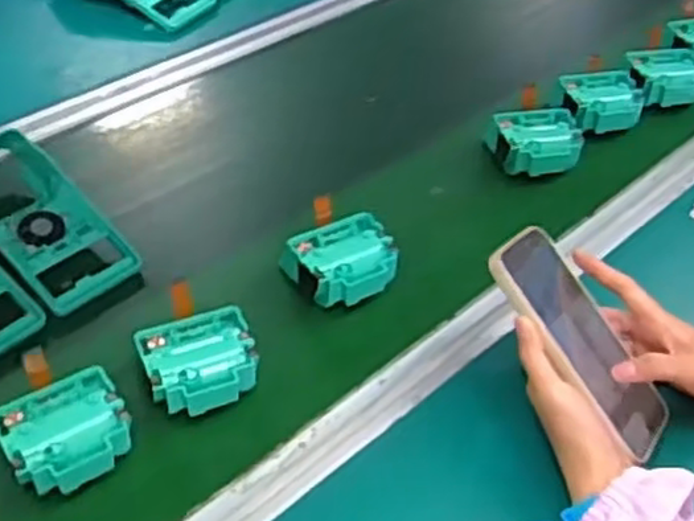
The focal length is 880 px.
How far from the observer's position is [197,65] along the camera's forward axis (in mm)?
927

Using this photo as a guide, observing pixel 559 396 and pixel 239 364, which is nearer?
pixel 559 396

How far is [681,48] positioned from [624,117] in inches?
5.88

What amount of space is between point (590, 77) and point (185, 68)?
41.6cm

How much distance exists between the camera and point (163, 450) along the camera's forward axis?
608mm

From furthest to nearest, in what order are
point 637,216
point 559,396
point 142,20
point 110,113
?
point 142,20 → point 110,113 → point 637,216 → point 559,396

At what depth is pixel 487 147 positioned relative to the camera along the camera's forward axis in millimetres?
859

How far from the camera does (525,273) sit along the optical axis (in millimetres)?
602

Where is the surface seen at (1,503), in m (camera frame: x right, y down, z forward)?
(-0.215, 0.151, 0.562)

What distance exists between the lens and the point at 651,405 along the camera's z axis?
608mm

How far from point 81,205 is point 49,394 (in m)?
0.211

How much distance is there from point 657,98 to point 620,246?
8.44 inches

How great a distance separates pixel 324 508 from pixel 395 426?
78 millimetres

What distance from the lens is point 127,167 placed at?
0.871 metres

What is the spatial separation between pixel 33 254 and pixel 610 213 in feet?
1.626

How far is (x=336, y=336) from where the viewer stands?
69.5cm

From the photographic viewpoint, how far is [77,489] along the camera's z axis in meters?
0.563

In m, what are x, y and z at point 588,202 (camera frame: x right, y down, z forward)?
(0.225, -0.053, 0.812)

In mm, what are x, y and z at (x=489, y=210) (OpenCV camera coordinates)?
(130, -45, 797)

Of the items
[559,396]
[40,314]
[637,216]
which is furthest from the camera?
[637,216]

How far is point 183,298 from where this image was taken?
2.097 ft

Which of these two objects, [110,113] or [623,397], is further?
[110,113]

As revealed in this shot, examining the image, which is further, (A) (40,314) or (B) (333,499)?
(A) (40,314)
